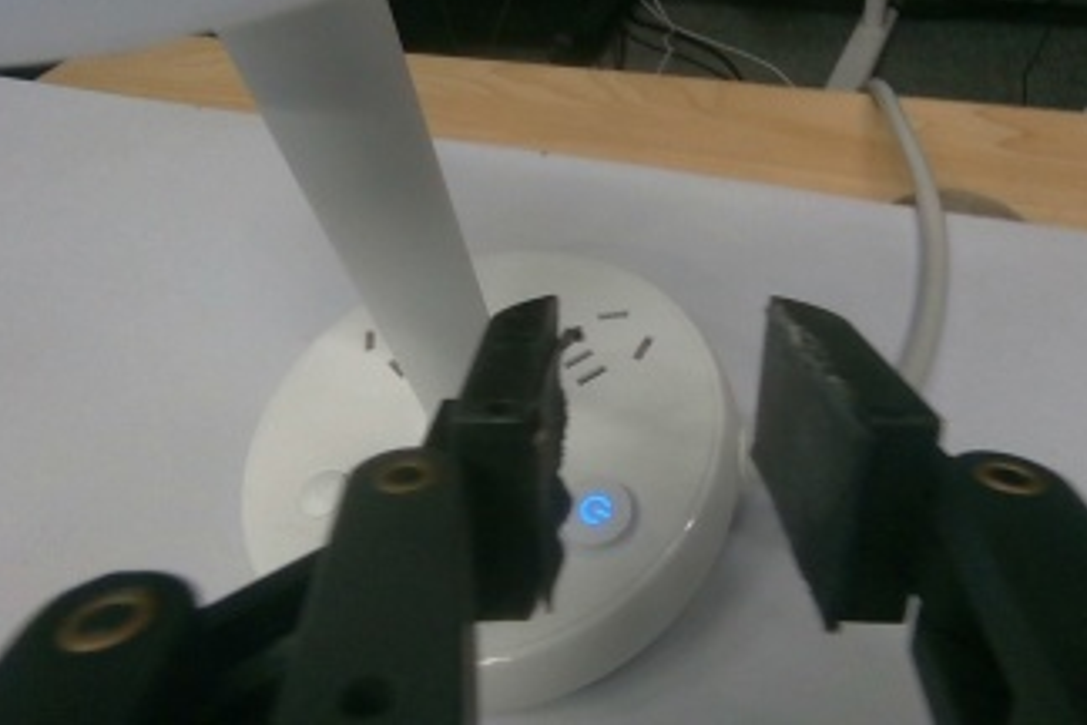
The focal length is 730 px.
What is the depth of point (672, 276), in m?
0.24
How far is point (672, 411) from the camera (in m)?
0.16
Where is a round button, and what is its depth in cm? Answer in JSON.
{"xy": [602, 505], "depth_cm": 14.9}
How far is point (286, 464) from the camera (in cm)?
17.1
